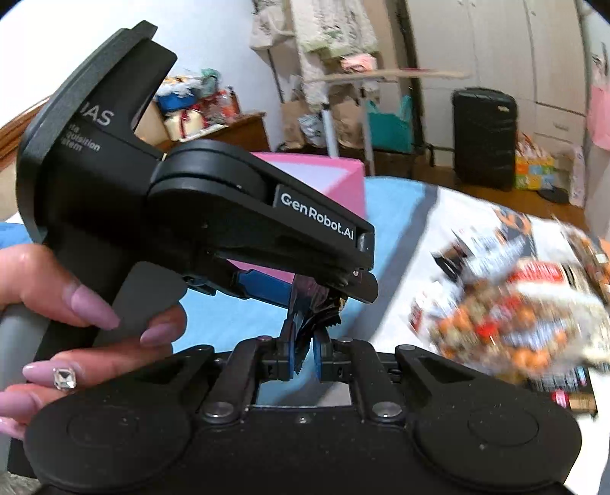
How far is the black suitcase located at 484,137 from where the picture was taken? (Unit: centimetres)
Looks like 111.3 cm.
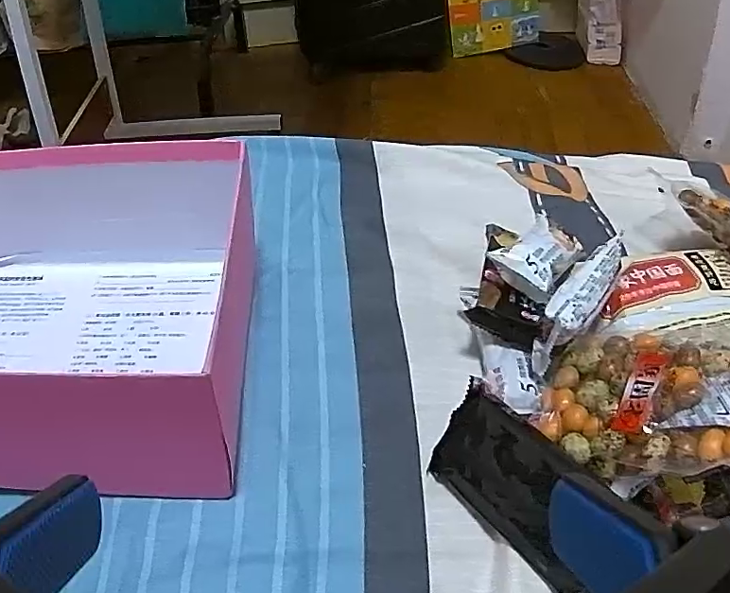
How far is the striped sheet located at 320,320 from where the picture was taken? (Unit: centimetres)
Looks like 47.9 cm.
